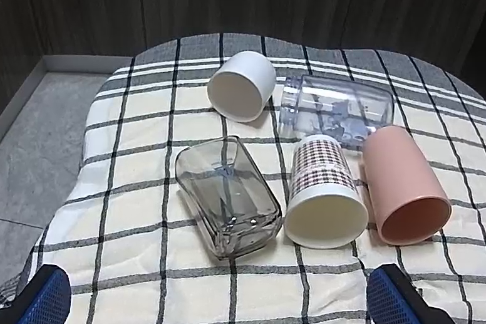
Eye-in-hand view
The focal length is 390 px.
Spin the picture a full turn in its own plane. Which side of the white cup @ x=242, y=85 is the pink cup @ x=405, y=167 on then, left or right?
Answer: right
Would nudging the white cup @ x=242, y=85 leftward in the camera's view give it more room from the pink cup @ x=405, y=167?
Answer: yes
